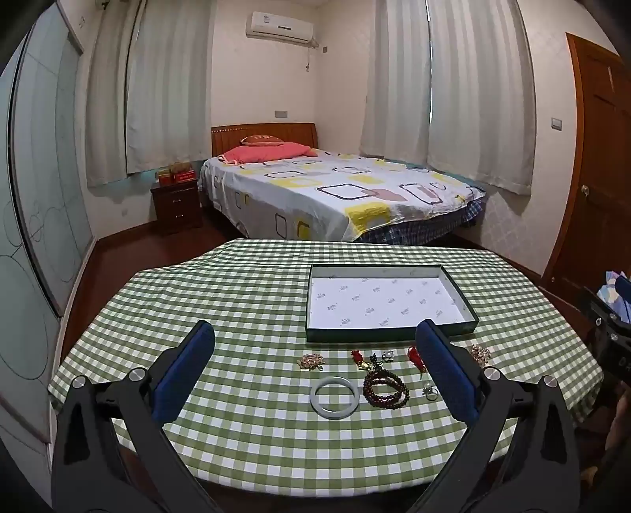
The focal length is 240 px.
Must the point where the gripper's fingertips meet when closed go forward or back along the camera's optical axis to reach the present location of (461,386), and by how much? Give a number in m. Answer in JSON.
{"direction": "back", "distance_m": 0.065}

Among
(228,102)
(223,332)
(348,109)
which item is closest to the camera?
(223,332)

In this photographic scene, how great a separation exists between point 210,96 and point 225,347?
8.070ft

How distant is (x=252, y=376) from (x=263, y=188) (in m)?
1.038

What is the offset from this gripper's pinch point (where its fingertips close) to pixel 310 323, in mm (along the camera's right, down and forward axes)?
(-10, 92, 305)

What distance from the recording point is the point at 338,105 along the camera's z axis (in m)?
2.471

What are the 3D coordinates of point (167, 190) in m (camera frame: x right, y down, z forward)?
(-1.321, -0.577, 1.830)

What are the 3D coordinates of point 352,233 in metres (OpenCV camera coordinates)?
(0.119, -0.067, 0.779)

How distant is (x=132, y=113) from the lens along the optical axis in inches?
57.92

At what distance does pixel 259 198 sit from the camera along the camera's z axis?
48.83 inches

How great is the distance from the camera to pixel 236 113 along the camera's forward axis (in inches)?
89.24

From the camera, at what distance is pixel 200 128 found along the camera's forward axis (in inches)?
78.50

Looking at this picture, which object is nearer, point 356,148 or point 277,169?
point 277,169

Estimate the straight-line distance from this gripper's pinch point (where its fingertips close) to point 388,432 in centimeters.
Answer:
24.7

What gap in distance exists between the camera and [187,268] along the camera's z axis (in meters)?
0.600

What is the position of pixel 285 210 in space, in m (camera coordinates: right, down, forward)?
(-0.132, -0.195, 1.049)

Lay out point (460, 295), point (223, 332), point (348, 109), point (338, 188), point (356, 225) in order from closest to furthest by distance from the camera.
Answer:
point (223, 332)
point (460, 295)
point (356, 225)
point (338, 188)
point (348, 109)

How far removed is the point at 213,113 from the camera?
6.935 feet

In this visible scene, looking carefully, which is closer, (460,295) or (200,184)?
(460,295)

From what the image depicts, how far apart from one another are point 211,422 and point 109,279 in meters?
1.775

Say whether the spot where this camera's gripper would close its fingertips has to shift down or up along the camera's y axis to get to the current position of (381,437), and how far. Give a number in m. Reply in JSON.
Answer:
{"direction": "down", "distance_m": 0.199}

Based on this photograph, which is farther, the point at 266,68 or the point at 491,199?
the point at 266,68

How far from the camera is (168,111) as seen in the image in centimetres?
171.9

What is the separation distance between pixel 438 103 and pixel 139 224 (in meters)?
3.031

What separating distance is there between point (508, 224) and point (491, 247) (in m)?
0.258

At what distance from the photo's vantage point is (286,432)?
9.85 inches

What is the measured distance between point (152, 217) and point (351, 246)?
2307mm
